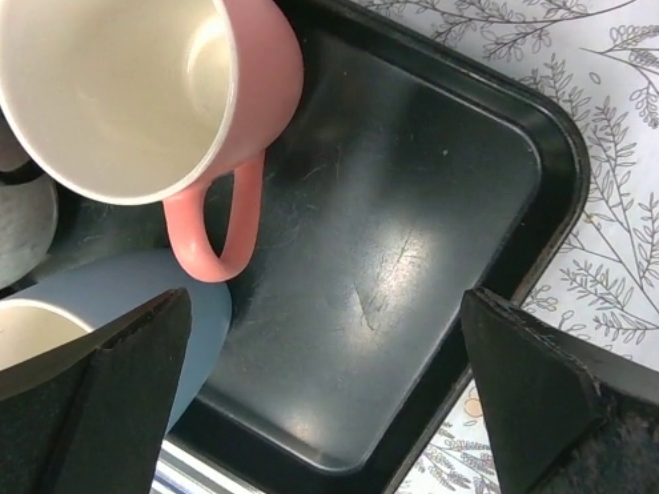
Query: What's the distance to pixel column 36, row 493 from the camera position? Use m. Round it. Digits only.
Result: 0.07
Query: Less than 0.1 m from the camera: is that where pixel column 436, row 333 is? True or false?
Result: False.
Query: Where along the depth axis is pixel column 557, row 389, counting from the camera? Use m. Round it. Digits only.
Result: 0.09
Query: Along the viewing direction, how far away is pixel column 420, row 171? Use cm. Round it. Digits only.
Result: 24
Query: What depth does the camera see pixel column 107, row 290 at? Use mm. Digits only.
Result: 201
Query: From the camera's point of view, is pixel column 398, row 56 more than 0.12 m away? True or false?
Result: True.
